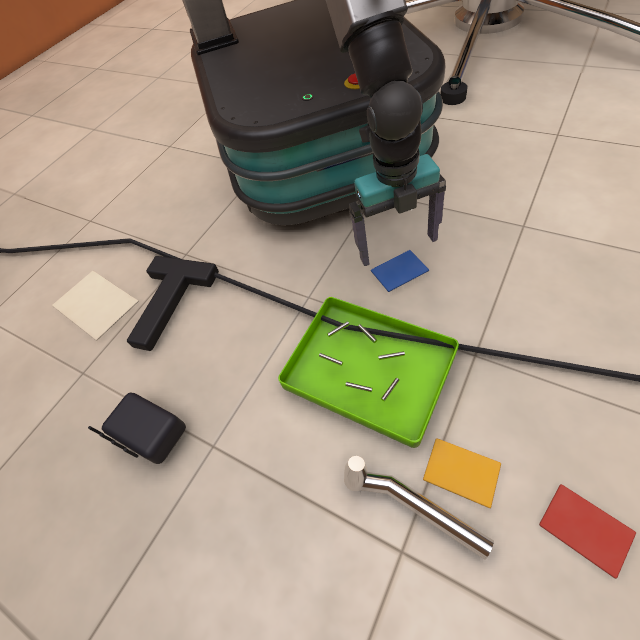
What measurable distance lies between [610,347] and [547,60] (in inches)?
38.43

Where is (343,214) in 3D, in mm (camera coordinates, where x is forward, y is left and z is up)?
(971, -56, 250)

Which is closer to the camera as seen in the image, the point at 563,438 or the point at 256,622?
the point at 256,622

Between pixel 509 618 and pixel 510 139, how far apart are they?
1.010m

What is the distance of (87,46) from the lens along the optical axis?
1.788 m

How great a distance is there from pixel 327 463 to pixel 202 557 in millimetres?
229

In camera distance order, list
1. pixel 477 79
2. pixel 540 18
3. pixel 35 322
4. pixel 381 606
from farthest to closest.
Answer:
pixel 540 18, pixel 477 79, pixel 35 322, pixel 381 606

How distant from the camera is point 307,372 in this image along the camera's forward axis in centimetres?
75.0

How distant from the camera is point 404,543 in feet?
1.907

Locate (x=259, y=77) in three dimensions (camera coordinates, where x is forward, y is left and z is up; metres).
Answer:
(0.838, 0.124, 0.496)

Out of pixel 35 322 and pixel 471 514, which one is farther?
pixel 35 322

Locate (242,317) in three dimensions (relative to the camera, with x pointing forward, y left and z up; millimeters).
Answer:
(845, 160, 5)

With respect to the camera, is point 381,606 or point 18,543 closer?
point 381,606

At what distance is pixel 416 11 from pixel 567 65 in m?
0.524

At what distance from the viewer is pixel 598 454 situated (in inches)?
23.95

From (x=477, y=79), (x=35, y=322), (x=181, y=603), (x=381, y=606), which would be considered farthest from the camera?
(x=477, y=79)

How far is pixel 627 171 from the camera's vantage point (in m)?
0.916

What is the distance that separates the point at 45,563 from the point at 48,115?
1503mm

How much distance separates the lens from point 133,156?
1244 millimetres

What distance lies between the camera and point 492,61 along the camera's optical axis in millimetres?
1248

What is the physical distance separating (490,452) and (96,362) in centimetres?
75.7

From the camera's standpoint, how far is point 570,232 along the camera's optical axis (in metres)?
0.844

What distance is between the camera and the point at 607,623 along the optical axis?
19.82 inches
